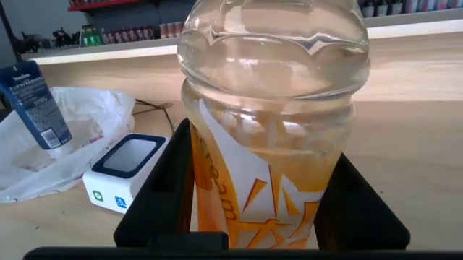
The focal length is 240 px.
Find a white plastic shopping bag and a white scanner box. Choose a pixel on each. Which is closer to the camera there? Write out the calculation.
White plastic shopping bag: at (37, 175), depth ≈ 39.0 cm
White scanner box: at (114, 179), depth ≈ 31.8 cm
Comparison: 31.8 < 39.0
Closer: white scanner box
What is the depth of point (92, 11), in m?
2.052
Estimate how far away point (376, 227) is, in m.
0.067
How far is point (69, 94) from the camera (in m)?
0.562
